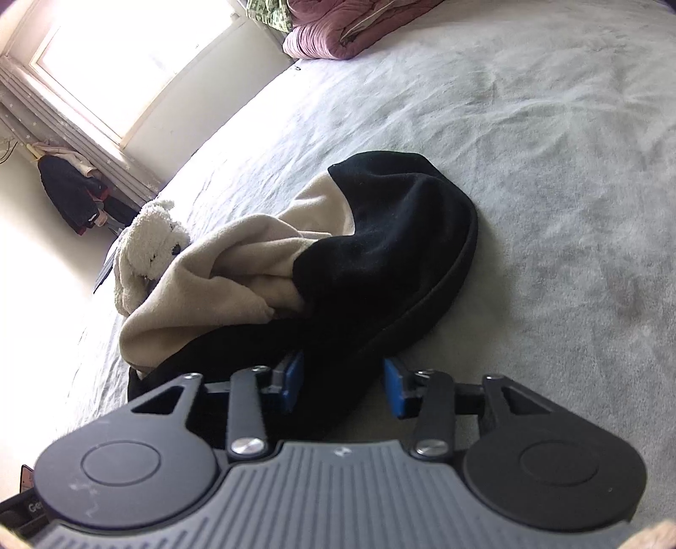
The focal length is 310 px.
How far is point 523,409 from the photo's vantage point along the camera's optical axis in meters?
0.07

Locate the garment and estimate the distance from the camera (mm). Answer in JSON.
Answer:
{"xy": [334, 380], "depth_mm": 140}

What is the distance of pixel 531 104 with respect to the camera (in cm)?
20.9

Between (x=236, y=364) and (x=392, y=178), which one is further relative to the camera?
(x=392, y=178)

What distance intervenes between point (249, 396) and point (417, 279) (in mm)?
115

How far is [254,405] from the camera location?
0.07 m

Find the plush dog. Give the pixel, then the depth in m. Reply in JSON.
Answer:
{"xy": [148, 249], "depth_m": 0.470}

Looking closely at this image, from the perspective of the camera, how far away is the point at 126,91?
5.678 feet

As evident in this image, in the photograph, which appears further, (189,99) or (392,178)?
(189,99)

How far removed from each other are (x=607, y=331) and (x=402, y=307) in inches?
4.13

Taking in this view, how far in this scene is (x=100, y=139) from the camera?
68.22 inches

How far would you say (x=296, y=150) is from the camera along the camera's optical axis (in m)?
0.45

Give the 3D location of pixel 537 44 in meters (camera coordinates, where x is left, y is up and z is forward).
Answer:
(-0.242, 0.290, 0.244)

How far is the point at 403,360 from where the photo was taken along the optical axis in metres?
0.15

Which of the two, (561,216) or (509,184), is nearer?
(561,216)

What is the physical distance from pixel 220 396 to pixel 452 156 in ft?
0.79

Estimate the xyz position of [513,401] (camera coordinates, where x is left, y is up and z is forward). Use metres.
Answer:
(-0.049, -0.035, 0.075)

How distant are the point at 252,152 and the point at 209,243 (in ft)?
1.74

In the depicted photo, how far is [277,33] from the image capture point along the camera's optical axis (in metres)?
1.61
